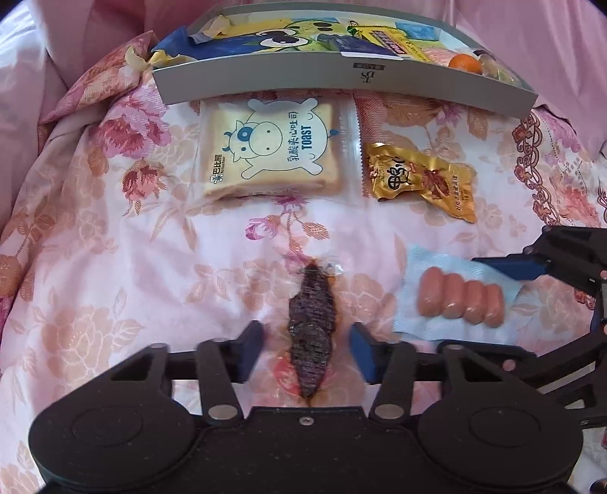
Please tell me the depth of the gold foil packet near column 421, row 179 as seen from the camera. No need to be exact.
21 cm.
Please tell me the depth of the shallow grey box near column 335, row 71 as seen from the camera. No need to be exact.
17 cm.
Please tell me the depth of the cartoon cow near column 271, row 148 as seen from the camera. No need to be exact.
20 cm.
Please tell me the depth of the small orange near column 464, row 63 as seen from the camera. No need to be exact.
17 cm.
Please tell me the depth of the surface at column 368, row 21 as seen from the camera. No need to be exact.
29 cm.
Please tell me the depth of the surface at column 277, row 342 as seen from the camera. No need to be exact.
16 cm.
